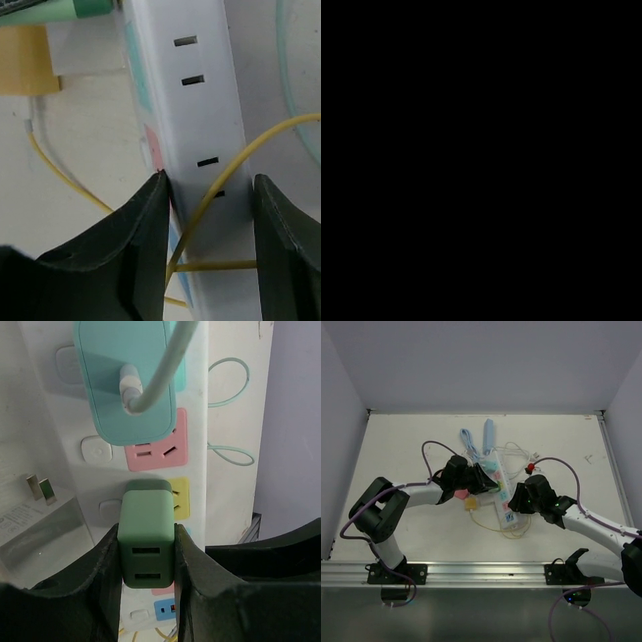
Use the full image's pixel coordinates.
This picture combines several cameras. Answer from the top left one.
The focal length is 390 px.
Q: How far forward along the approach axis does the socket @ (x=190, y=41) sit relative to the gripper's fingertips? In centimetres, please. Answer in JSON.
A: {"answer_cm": 2.5}
